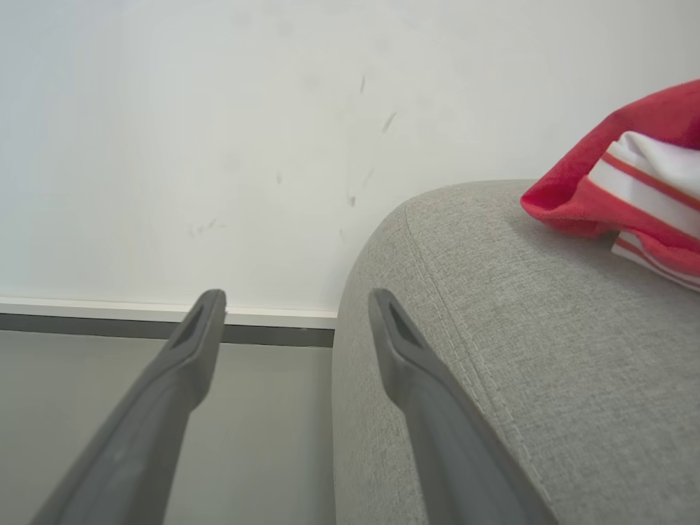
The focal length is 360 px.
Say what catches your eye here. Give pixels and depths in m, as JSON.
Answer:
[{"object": "grey sofa", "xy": [536, 365], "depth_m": 0.132}]

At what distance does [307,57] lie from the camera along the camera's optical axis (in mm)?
359

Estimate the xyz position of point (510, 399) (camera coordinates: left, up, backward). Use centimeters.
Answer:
(-5.7, -4.8, -12.7)

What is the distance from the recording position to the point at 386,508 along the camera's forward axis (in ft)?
0.459

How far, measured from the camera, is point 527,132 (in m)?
0.409

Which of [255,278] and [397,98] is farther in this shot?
[255,278]

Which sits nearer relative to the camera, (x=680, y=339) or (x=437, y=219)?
(x=680, y=339)

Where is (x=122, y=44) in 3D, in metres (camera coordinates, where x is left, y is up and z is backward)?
(0.226, 0.219, -0.337)

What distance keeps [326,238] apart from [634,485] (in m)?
0.390

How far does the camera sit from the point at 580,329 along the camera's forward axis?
139mm

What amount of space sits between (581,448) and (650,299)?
0.243ft

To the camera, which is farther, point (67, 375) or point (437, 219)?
point (67, 375)

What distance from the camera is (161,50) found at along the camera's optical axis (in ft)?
1.128

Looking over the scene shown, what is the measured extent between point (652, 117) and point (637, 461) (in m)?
0.135

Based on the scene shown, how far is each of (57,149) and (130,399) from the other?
1.509ft

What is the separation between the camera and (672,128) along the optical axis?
15.0 centimetres

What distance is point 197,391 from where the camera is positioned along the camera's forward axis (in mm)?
83

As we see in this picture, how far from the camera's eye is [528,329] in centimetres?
14.6
